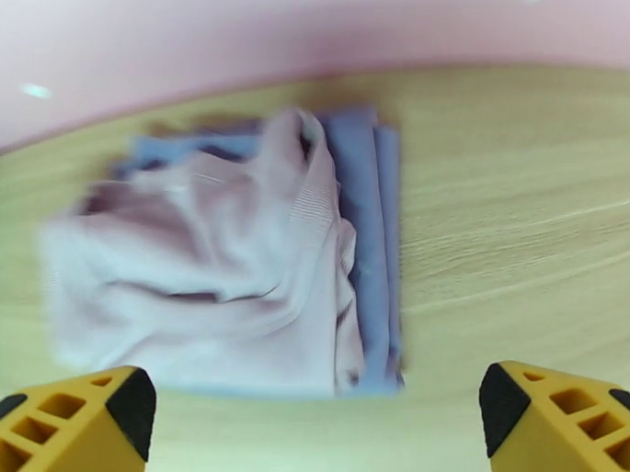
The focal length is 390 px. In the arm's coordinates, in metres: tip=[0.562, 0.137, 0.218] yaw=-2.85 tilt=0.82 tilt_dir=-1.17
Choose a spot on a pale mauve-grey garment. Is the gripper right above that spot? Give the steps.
Pale mauve-grey garment: at (199, 280)
Going straight down, the gripper lands at: (344, 360)
Offset right in the image ≈ -0.089 m
Offset up in the image ≈ 0.048 m
Image right, in the arm's axes = (cos(yaw), sin(yaw)) = (cos(-2.85), sin(-2.85)) = (-0.958, -0.287)
Image up, in the arm's axes = (-sin(yaw), cos(yaw)) = (0.287, -0.958)
Move = offset right · image right + offset up · image up = -0.089 · (-0.958, -0.287) + 0.048 · (0.287, -0.958) = (0.099, -0.020) m
New position = tip + move = (0.562, 0.137) + (0.099, -0.020) = (0.661, 0.117) m
Length of the move = √(0.099² + (-0.020)²) = 0.101 m
Lined up (within 0.02 m)? 0.101 ≥ 0.02, so no
